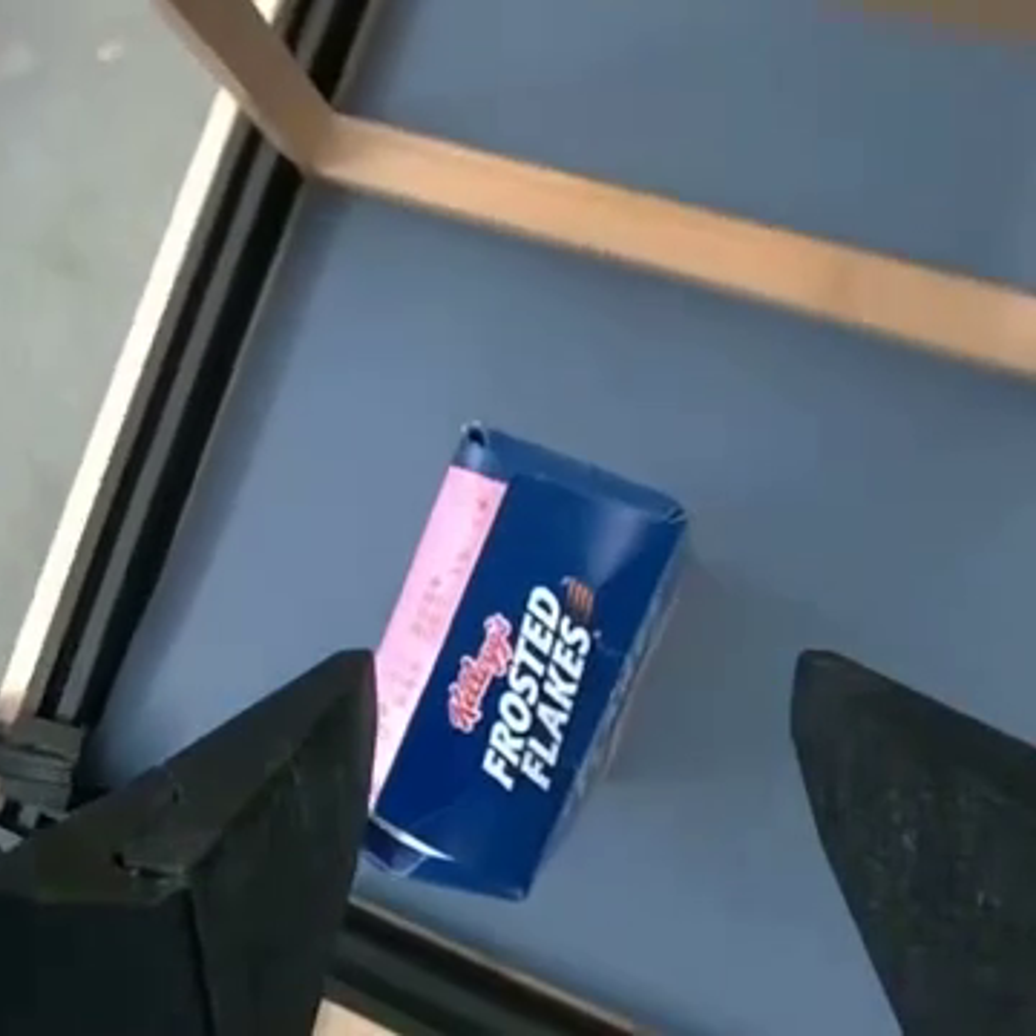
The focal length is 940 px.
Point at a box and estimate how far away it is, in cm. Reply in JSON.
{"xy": [530, 608], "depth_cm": 15.6}
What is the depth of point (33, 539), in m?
1.353
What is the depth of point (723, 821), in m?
0.268
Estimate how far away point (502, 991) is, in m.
0.263
